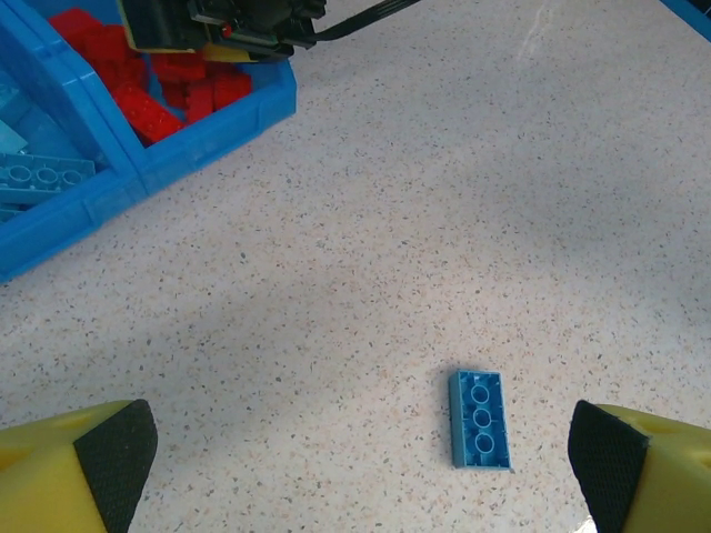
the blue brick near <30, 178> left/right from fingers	0.247 m to the left
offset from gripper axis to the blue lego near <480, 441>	0.081 m to the right, 0.166 m down
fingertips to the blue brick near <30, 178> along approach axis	0.240 m
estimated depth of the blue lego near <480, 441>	0.292 m
